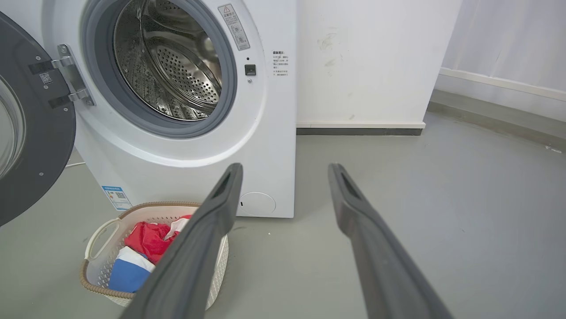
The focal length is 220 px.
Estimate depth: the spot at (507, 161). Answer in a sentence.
Looking through the camera, the spot at (507, 161) is about 37.7 inches away.
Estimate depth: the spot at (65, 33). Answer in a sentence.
Looking through the camera, the spot at (65, 33) is about 17.3 inches away.
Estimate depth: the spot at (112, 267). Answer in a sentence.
Looking through the camera, the spot at (112, 267) is about 20.6 inches away.
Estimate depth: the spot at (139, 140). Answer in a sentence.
Looking through the camera, the spot at (139, 140) is about 22.8 inches away.
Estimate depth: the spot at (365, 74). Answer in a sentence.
Looking through the camera, the spot at (365, 74) is about 39.2 inches away.
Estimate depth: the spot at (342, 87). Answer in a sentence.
Looking through the camera, the spot at (342, 87) is about 40.7 inches away.
